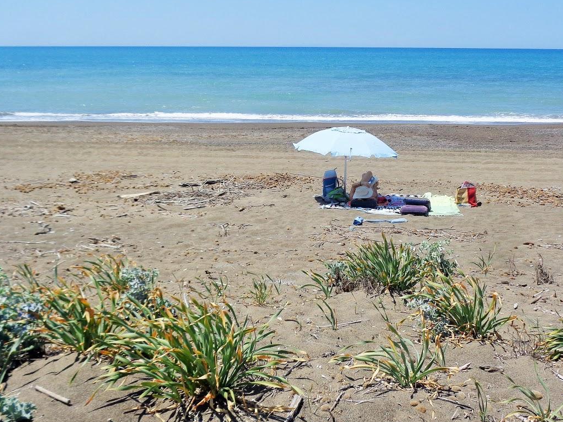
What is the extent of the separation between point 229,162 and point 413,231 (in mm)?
7088

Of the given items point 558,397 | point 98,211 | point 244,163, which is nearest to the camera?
point 558,397

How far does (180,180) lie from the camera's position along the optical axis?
11.6 m

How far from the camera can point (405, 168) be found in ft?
44.6

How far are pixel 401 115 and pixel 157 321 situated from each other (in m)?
23.9

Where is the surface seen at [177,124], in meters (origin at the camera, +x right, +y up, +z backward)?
(-4.18, 3.54, -22.57)

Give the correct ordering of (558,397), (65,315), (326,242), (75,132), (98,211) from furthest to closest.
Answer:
1. (75,132)
2. (98,211)
3. (326,242)
4. (65,315)
5. (558,397)

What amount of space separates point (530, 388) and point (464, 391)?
1.30 feet

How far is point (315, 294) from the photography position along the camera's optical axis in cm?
501

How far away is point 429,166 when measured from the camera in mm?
13814

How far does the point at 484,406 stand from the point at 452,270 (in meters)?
2.37

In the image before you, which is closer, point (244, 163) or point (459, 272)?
point (459, 272)

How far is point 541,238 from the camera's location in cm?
732

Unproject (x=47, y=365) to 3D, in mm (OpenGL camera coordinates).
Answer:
(-1473, -975, -3702)

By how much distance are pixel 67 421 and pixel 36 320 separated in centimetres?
98

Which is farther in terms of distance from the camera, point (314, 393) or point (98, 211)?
point (98, 211)

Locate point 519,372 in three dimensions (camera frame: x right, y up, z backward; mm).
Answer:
(1507, -1018, -3415)

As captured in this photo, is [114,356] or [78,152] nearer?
[114,356]

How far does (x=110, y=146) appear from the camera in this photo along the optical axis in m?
16.6

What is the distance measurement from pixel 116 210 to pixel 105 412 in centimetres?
623

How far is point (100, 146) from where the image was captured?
16611 mm

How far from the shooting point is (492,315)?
14.0 ft

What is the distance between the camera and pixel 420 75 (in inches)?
2027
